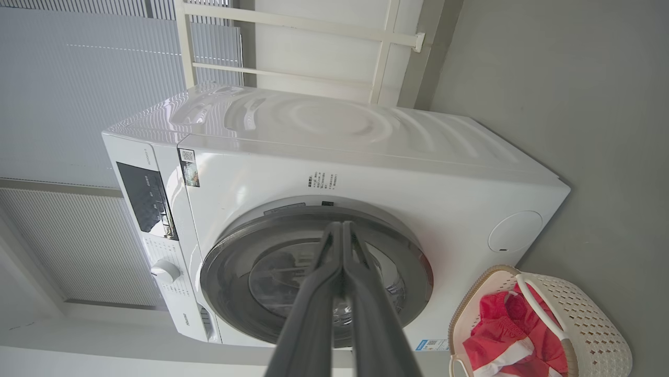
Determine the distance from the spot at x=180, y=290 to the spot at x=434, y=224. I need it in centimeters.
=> 58.1
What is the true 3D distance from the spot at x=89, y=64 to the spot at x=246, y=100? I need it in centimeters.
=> 121.2
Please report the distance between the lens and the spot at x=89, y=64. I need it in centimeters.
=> 122.5
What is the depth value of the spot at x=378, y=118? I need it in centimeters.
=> 67.4
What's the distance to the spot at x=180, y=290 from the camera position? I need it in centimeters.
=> 59.7
